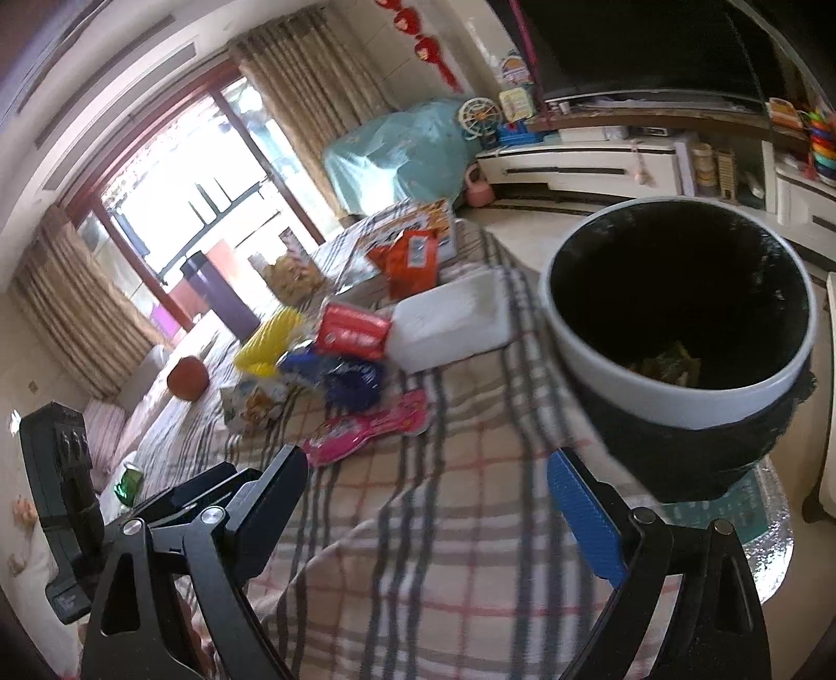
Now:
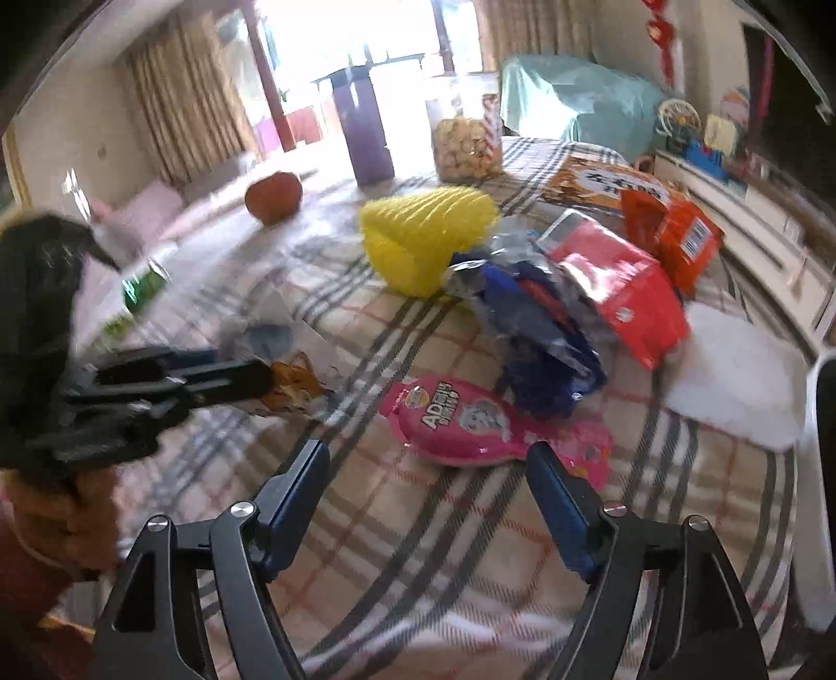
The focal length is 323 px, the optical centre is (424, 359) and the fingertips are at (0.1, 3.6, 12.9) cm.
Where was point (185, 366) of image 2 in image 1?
[191, 498]
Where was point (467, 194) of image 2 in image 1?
[277, 316]
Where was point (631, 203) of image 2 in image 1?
[376, 257]
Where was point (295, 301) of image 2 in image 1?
[224, 441]
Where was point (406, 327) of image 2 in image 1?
[278, 422]
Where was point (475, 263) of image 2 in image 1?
[283, 358]
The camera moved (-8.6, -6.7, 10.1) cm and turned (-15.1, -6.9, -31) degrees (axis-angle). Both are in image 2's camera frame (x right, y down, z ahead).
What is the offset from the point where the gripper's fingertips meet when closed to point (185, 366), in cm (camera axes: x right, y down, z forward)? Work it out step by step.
Same point in image 1: (191, 498)
Lens distortion: too large to triangulate
Depth by eye: about 14.3 cm
Right of the camera: about -13.2 cm
Down from the camera: about 0.4 cm
From the fingertips = (right, down, depth) - fingertips = (-13.2, 0.4, 14.3) - (0.1, 3.6, 12.9) = (-13.3, -3.2, 1.4) cm
Is that point where the fingertips would close? no
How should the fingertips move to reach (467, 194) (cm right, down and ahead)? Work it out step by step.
Same point in image 1: (277, 316)
Lens distortion: too large to triangulate
Depth by eye: about 17.7 cm
Right of the camera: about 2.6 cm
Down from the camera: about -10.1 cm
From the fingertips = (right, down, depth) - fingertips = (2.6, -10.1, 17.7) - (0.1, 3.6, 12.9) = (2.5, -13.7, 4.8) cm
Is that point where the fingertips would close? no
